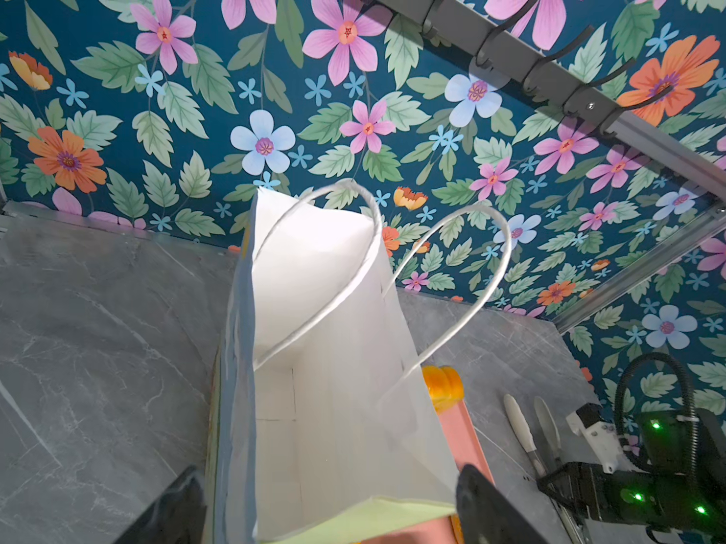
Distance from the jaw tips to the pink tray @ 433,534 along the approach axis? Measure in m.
approx. 0.184 m
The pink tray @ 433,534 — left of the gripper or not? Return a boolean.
false
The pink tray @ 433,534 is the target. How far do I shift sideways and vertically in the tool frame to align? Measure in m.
0.130 m to the right; 0.354 m down
